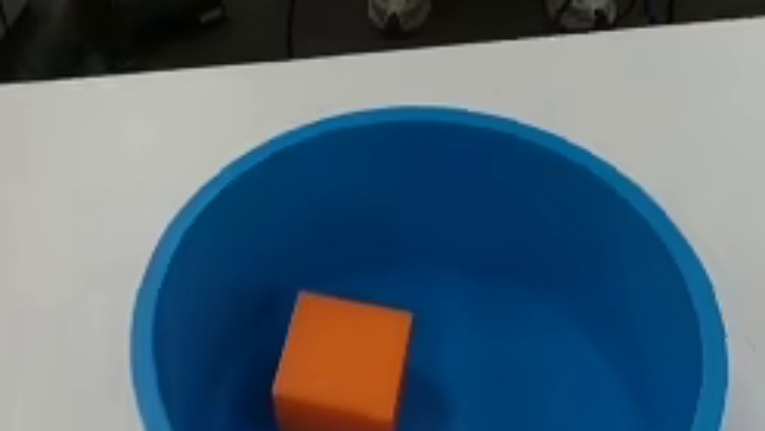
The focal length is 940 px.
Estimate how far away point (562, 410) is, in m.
0.343
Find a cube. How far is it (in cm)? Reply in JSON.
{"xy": [339, 373], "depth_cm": 32.8}
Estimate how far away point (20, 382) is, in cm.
39.1
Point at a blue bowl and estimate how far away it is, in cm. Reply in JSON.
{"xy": [568, 382], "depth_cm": 34.7}
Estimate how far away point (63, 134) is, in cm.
48.2
